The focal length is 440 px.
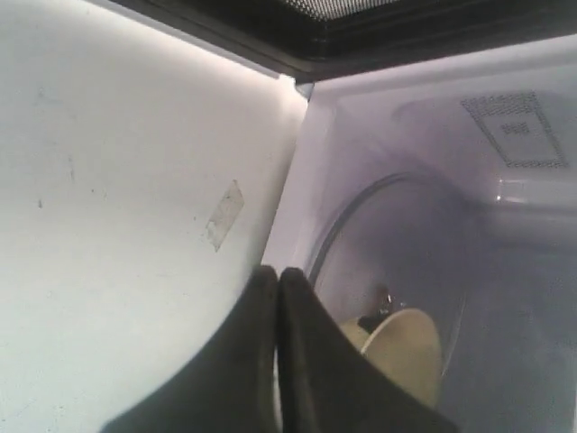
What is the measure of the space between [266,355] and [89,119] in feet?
0.722

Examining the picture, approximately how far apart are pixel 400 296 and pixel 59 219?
298mm

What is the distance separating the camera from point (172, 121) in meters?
0.295

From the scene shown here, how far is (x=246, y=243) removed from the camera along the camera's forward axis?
0.337 metres

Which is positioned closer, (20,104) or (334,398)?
(334,398)

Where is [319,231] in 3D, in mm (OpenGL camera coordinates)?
(24, -26, -326)

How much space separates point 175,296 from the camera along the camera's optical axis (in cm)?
29.4

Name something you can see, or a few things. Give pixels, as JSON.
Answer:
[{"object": "bowl", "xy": [411, 356]}]

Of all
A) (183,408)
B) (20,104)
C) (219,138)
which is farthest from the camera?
(219,138)

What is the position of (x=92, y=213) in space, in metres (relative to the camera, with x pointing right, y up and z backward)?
(-0.112, -0.010, -0.256)

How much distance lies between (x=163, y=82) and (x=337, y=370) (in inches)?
10.02

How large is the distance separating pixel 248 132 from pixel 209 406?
29.2cm

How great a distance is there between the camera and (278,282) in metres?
0.115

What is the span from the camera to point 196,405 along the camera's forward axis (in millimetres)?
63

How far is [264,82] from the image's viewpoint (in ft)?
1.175

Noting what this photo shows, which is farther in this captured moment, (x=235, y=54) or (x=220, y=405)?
(x=235, y=54)

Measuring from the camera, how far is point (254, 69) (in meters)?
0.350

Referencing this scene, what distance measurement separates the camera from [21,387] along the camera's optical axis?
230mm
